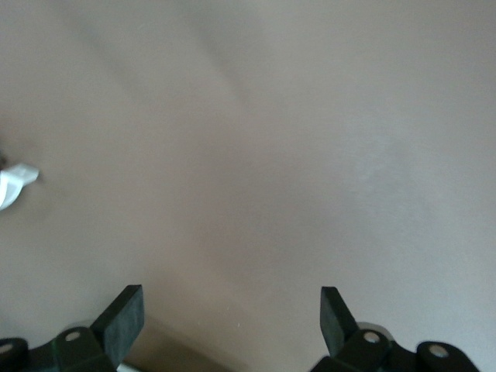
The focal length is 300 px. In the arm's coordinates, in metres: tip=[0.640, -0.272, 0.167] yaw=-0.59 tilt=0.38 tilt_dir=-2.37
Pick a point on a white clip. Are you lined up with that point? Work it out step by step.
White clip: at (18, 176)
Where the gripper would land: (253, 175)
Offset right in the image: about -0.259 m
Offset up in the image: about 0.000 m
Image right, in the arm's axes = (cos(yaw), sin(yaw)) = (cos(-0.59), sin(-0.59)) = (0.831, -0.556)
Image up, in the arm's axes = (-sin(yaw), cos(yaw)) = (0.556, 0.831)
Move = offset right * image right + offset up * image up = -0.259 * (0.831, -0.556) + 0.000 * (0.556, 0.831) = (-0.215, 0.144) m
Goal = tip + move = (0.640, -0.272) + (-0.215, 0.144) = (0.425, -0.128) m
Distance to move = sqrt((-0.215)^2 + 0.144^2) = 0.259 m
Lined up (within 0.02 m)? 0.259 >= 0.02, so no
